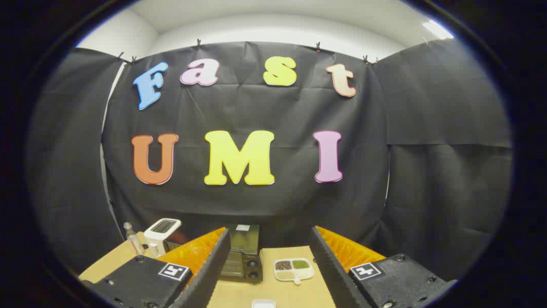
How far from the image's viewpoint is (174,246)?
0.38 meters

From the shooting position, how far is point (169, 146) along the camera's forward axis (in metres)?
0.74

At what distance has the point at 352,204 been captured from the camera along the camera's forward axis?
81.1cm

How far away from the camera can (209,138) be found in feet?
2.58

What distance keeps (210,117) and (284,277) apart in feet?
2.95

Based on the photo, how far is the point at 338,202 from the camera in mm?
807

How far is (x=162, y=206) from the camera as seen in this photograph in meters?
0.69

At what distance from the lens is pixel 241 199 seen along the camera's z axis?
0.77 meters

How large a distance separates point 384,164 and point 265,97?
835 mm

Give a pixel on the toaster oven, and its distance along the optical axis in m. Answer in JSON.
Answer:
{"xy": [243, 259], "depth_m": 0.386}

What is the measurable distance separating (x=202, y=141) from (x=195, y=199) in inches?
13.34

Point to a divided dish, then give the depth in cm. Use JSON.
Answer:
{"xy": [294, 269], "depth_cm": 48.4}

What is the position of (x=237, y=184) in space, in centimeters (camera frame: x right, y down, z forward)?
(-17.9, 16.7, 77.9)

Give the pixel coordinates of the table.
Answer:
(234, 306)

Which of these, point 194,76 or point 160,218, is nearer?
point 160,218

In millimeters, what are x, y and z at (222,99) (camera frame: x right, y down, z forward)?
(-267, -334, 803)

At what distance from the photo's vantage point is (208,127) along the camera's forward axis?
31.09 inches

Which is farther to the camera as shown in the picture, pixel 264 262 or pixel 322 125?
pixel 322 125

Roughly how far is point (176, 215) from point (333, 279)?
882 mm
